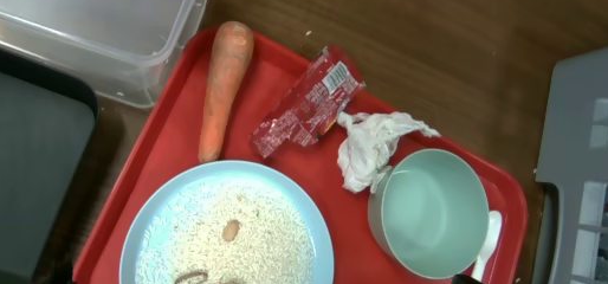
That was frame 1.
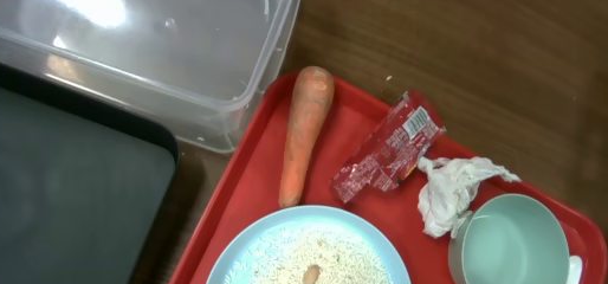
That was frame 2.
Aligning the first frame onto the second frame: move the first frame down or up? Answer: down
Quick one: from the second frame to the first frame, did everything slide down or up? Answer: up
